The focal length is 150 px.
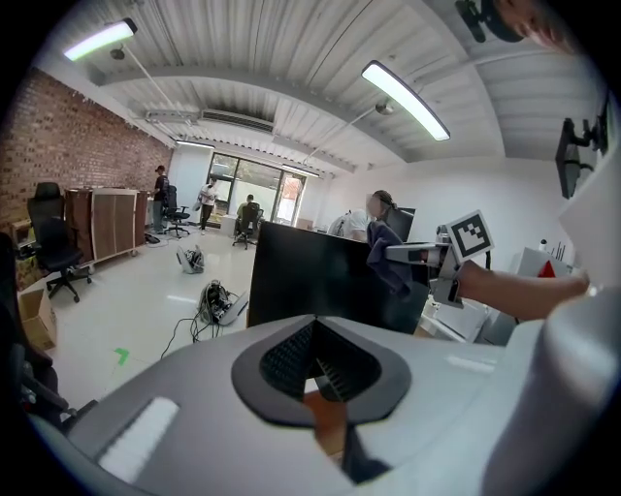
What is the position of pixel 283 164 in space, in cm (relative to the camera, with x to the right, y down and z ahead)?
(-82.0, -234.9, 388.2)

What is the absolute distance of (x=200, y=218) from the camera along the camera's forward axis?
4.034m

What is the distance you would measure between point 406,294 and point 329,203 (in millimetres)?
4876

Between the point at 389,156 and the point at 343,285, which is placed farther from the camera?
the point at 389,156

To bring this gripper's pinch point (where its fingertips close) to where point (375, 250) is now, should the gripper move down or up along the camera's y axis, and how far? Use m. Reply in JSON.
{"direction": "up", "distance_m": 0.044}

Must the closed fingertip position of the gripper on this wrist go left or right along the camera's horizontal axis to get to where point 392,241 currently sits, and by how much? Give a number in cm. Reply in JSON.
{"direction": "right", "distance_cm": 14.5}

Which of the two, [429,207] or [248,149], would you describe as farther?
[248,149]

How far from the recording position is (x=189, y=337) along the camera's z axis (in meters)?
0.897

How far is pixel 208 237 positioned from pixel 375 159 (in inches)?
177.56

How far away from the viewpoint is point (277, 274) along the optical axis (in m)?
0.223

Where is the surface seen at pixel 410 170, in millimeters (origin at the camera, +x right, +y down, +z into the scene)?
(1844, -1393, 2267)

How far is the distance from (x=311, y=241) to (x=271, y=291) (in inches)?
4.08

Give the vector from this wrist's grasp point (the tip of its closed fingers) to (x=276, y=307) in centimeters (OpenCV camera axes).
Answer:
(-6.8, 5.1, 11.9)

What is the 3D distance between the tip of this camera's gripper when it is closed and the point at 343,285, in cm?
18.0

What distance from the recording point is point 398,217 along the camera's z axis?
2045mm

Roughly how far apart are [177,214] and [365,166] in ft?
16.110

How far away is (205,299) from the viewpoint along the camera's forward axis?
1104 mm

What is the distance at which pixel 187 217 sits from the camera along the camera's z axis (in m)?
3.004

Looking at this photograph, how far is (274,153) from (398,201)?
3940 mm

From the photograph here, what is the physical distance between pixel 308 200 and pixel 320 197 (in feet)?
1.580

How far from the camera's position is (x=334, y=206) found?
4.557 metres

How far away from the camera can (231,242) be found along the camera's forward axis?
3489 millimetres

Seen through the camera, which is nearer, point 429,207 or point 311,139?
point 429,207

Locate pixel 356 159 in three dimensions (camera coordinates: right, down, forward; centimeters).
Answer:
(110.6, -215.1, 327.4)

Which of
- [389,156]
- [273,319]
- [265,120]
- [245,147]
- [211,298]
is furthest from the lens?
[245,147]

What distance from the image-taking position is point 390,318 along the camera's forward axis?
36.7 cm

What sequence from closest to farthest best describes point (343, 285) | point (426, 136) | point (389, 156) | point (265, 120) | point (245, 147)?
point (343, 285) < point (426, 136) < point (265, 120) < point (389, 156) < point (245, 147)
